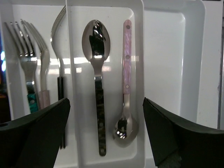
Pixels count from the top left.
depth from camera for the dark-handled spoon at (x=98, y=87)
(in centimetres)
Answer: about 21.4 cm
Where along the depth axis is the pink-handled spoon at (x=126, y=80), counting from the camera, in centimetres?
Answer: about 22.7 cm
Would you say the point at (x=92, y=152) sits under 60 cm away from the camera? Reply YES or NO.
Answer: YES
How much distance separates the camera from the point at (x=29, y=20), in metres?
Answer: about 0.196 m
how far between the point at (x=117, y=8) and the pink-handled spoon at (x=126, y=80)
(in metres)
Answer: about 0.115 m
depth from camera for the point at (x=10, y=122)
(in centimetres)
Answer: about 8.0 cm
